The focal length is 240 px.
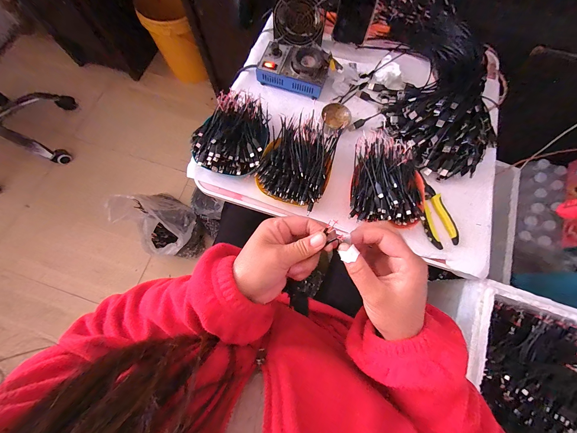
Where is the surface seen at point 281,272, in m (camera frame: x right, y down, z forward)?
(-0.007, 0.057, 0.249)

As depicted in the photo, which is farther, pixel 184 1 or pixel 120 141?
pixel 120 141

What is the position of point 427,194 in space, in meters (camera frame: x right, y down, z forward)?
(0.278, -0.043, 0.485)

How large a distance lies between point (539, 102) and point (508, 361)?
66.3 cm

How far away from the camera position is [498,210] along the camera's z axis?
0.799 meters

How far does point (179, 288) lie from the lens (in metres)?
0.277

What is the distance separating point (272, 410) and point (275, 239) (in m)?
0.147

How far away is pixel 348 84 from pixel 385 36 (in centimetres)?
18.1

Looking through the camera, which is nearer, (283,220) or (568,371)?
(283,220)

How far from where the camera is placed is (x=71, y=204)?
1105 millimetres

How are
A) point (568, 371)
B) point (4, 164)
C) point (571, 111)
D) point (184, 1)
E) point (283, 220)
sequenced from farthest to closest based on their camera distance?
point (4, 164), point (184, 1), point (571, 111), point (568, 371), point (283, 220)

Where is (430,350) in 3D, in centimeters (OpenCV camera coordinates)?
(13.4, 12.6, 22.8)

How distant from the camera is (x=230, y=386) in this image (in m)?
0.205

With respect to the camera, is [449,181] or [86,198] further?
[86,198]

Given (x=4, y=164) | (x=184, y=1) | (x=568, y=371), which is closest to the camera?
(x=568, y=371)

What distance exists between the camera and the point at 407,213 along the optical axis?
0.430m

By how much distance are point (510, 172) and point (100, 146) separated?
162.0 cm

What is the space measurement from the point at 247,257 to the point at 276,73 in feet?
1.489

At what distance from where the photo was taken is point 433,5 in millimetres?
555

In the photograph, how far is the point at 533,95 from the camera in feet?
2.115

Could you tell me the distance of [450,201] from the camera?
0.482 metres

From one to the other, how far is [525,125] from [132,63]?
162.2 centimetres

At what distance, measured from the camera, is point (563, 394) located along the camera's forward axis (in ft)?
1.338
